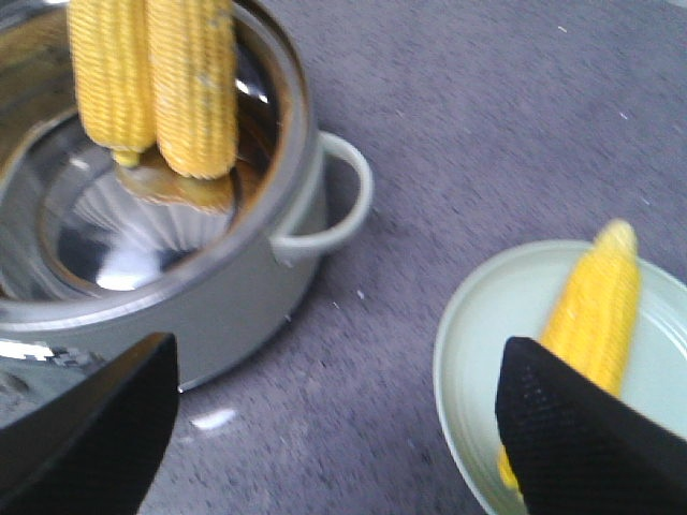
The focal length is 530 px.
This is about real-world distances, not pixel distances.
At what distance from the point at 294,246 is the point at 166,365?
0.492 ft

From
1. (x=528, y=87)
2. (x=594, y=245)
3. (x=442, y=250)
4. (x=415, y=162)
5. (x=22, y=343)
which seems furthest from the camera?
(x=528, y=87)

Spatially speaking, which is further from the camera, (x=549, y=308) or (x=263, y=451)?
(x=549, y=308)

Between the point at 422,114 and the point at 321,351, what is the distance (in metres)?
0.230

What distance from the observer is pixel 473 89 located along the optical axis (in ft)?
1.580

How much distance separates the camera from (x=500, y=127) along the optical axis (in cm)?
46.0

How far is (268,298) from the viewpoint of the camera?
11.65 inches

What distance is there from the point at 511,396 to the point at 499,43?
0.468m

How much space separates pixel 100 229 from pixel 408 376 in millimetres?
232

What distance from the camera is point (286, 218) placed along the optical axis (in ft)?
0.865

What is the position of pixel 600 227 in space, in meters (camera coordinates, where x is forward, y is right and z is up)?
(0.410, 0.195, 0.010)

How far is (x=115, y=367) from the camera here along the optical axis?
0.320ft

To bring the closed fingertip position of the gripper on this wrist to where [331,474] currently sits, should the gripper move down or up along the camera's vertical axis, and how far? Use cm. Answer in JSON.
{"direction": "down", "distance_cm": 11.1}

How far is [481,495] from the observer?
0.964ft

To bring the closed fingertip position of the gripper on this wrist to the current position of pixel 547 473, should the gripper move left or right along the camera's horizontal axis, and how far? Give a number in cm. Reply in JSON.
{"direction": "right", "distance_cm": 3.7}

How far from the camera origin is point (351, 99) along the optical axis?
0.472 metres

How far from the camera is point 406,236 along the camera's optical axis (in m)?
0.404

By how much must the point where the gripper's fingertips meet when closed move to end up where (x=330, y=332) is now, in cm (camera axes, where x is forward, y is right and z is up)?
(24.4, -1.0, -3.3)

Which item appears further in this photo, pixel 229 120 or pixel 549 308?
pixel 549 308

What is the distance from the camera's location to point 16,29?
332 mm

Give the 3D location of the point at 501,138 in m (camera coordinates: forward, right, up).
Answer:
(0.453, 0.133, 0.086)

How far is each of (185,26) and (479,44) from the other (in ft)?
1.039

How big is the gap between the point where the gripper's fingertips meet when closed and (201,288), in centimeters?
13.8

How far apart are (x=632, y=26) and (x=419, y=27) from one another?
0.210 metres

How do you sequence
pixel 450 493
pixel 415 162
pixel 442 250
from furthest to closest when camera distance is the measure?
pixel 415 162
pixel 442 250
pixel 450 493

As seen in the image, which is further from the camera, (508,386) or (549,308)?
(549,308)

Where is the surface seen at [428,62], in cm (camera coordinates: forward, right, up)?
(49.7, 7.8, 16.6)
